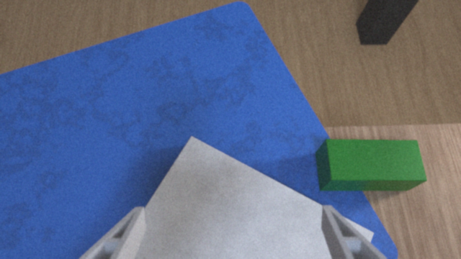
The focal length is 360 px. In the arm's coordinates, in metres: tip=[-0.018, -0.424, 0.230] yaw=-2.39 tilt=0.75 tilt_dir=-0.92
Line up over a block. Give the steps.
Block: pixel (369, 165)
Where the gripper would land if lowered vertically: below the picture
Gap right in the picture: about 0.151 m
Gap up in the picture: about 0.091 m
Picture right, in the arm's axes = (cos(yaw), sin(yaw)) = (cos(-2.39), sin(-2.39)) = (-0.731, -0.683)
Picture up, in the arm's axes = (-sin(yaw), cos(yaw)) = (0.683, -0.731)
Move = gap right * picture right + gap up * picture up = 0.151 * (-0.731, -0.683) + 0.091 * (0.683, -0.731) = (-0.048, -0.170) m
Goal = tip + move = (-0.018, -0.424) + (-0.048, -0.170) = (-0.066, -0.594) m
Distance to move = sqrt((-0.048)^2 + (-0.170)^2) = 0.177 m
Lined up to begin with (within 0.02 m)? 0.177 >= 0.02, so no
